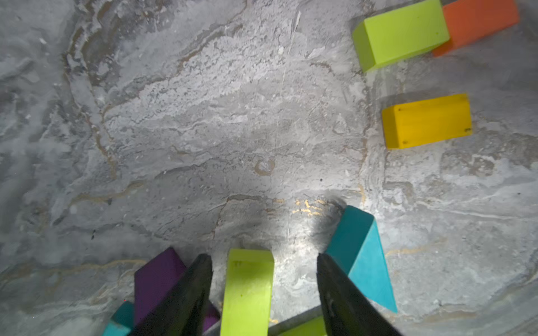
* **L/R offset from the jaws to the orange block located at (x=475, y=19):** Right by 15.1 cm.
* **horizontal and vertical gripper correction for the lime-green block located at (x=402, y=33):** Right by 9.5 cm, up by 10.2 cm.
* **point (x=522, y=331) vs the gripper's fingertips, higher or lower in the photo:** Lower.
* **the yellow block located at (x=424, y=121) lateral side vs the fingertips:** Right.
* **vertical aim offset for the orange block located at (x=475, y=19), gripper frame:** Up by 11.1 cm.
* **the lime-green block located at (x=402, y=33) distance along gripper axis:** 9.0 cm.
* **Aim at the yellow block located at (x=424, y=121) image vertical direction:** Up.
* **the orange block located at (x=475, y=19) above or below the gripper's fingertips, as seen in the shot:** Above.
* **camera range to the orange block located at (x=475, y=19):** 13.5 cm.
